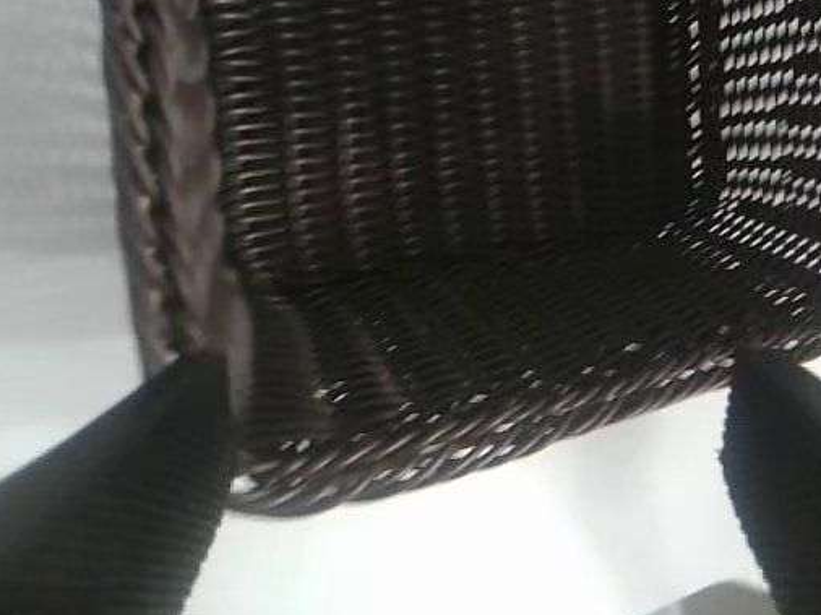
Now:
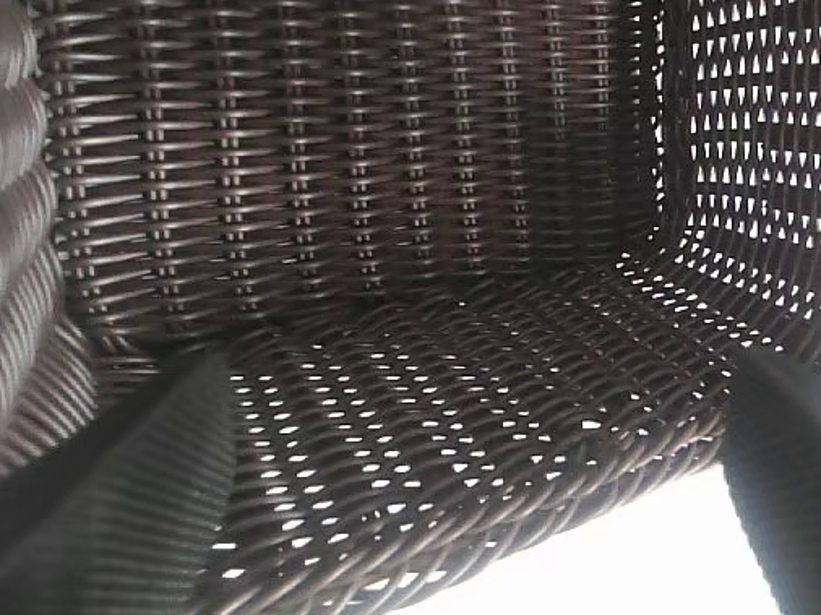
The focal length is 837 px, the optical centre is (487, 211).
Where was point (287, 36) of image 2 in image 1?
[386, 43]
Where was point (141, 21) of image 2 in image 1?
[279, 35]
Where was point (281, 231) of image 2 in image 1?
[383, 198]
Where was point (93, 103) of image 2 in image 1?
[245, 98]
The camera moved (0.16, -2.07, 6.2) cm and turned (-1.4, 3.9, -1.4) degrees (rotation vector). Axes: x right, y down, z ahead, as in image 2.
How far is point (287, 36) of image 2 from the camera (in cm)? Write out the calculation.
In image 1: (386, 43)
Lens distortion: small
Corrected for the turn = (386, 43) rotated by (1.4, -3.9, 1.4) degrees = (331, 17)
Disparity in x = 331 - 287 = 44 px
Pixels from centre = 331 - 487 = -156 px
Depth = (focal length · move right - pixels from centre · move ahead) / disparity = (837 · 0.16 - (-156) · 6.2) / 44 = (133.92 - (-967.2)) / 44 = 1101.12 / 44 = 25.0 cm
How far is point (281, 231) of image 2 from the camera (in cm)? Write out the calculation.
In image 1: (383, 198)
Lens distortion: small
Corrected for the turn = (383, 198) rotated by (1.4, -3.9, 1.4) degrees = (325, 174)
Disparity in y = 174 - 231 = -57 px
Pixels from centre = 174 - 211 = -37 px
Depth = (focal length · move down - pixels from centre · move ahead) / disparity = (837 · (-2.07) - (-37) · 6.2) / (-57) = (-1732.59 - (-229.4)) / (-57) = -1503.19 / (-57) = 26.4 cm
